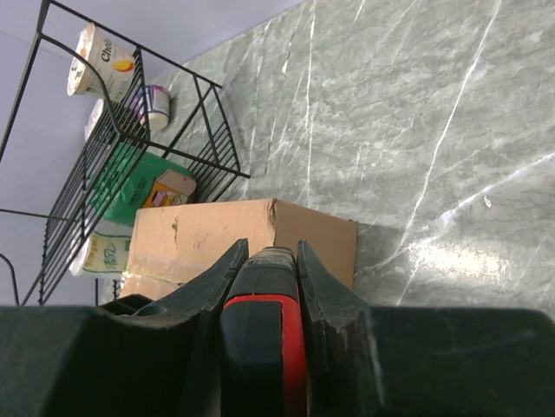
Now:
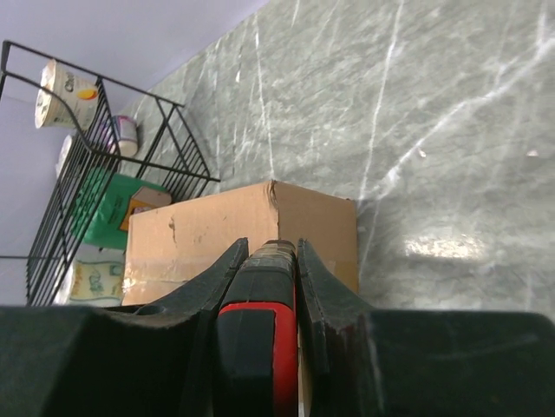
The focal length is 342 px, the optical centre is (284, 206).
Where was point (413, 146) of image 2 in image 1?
[478, 191]
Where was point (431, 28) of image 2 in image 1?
[526, 54]
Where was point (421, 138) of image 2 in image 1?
[489, 184]
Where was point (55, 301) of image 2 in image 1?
[69, 271]
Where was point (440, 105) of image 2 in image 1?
[521, 151]
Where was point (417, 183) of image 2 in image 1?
[476, 236]
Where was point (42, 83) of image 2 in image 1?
[79, 48]
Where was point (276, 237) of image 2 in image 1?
hidden
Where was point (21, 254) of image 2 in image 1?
[41, 212]
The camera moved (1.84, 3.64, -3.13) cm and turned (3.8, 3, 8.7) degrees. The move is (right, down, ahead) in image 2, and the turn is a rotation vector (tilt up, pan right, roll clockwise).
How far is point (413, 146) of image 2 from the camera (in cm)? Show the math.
Match in image 1: (478, 191)
Lens distortion: small
Without the rotation = (478, 191) rotated by (-3.8, -3, -8.7) degrees = (452, 187)
Parallax in y = 187 - 146 = 41 px
Pixels from centre = 187 - 206 = -19 px
Depth = (focal length · move down - pixels from centre · move ahead) / parallax = (342 · 3.64 - (-19) · (-3.13)) / 41 = (1244.88 - 59.47) / 41 = 1185.41 / 41 = 28.9 cm
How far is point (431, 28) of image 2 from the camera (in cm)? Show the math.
Match in image 1: (526, 54)
Lens distortion: small
Without the rotation = (526, 54) rotated by (-3.8, -3, -8.7) degrees = (471, 54)
Parallax in x = 471 - 431 = 40 px
Pixels from centre = 471 - 284 = 187 px
Depth = (focal length · move right - pixels from centre · move ahead) / parallax = (342 · 1.84 - 187 · (-3.13)) / 40 = (629.28 - (-585.31)) / 40 = 1214.59 / 40 = 30.4 cm
